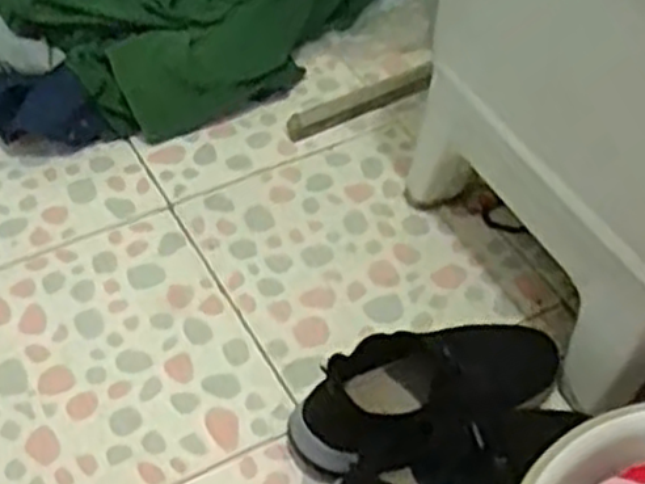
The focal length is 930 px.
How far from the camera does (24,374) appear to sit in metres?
0.844

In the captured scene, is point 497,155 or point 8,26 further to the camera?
point 8,26

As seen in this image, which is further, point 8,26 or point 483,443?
point 8,26

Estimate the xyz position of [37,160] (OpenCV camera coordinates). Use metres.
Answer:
(-0.318, -0.091, 1.016)

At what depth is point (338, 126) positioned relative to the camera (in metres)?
1.092

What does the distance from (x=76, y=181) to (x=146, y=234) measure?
120 mm

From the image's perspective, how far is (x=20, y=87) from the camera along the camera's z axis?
1015 mm

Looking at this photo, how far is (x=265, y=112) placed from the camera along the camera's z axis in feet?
3.580

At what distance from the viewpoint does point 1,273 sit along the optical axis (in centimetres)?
90.8

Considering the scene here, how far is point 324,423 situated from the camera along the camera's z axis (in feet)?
2.555

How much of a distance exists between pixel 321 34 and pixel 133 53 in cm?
26.2

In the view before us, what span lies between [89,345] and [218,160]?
27.0 centimetres

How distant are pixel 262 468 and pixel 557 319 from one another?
320mm

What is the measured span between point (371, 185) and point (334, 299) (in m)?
0.157

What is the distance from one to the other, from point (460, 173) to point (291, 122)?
23.0 centimetres

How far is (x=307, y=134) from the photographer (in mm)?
1088

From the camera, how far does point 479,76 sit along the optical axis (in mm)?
863

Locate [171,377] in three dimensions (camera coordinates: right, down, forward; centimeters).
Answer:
(-14.0, 12.5, 85.3)

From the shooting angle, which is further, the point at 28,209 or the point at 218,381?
the point at 28,209

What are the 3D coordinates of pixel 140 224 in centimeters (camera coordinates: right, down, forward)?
(-19.0, -1.8, 96.4)

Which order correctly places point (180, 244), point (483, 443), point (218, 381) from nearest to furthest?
1. point (483, 443)
2. point (218, 381)
3. point (180, 244)

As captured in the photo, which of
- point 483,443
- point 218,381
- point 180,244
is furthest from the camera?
point 180,244

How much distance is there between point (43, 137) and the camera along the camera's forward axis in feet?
3.342
